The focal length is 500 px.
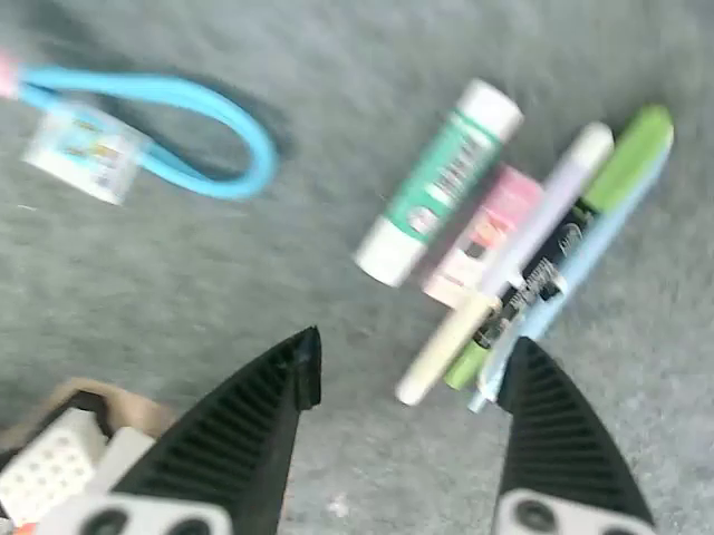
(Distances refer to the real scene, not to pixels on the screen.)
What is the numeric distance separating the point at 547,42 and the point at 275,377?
15.6 centimetres

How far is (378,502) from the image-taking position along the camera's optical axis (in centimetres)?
26.5

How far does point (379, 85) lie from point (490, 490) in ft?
0.686

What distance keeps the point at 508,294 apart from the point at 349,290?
6.7 centimetres

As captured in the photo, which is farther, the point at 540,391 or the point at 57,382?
the point at 57,382

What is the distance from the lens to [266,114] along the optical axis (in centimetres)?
19.0

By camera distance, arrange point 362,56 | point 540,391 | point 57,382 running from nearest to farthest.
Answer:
point 540,391 → point 362,56 → point 57,382

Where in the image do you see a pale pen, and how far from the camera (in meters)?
(519, 255), 0.203 meters

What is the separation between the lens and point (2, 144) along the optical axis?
19.0 centimetres

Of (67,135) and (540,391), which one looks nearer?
(540,391)

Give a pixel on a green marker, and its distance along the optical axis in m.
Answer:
(597,195), 0.198 m

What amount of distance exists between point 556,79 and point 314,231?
0.361 feet

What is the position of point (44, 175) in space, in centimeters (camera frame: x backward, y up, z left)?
(-19.5, 3.6, 12.5)

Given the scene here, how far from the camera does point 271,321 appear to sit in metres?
0.222

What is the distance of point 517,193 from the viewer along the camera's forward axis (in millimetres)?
193

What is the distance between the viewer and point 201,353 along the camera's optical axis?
22.7cm

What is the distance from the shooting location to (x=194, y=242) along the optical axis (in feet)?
0.682

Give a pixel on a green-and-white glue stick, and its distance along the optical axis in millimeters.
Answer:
(440, 184), 189 millimeters

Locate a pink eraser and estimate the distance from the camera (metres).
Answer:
(489, 227), 0.196 metres

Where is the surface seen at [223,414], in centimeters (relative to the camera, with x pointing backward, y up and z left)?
(-9.7, -2.8, 2.8)

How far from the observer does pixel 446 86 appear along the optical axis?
0.189 meters
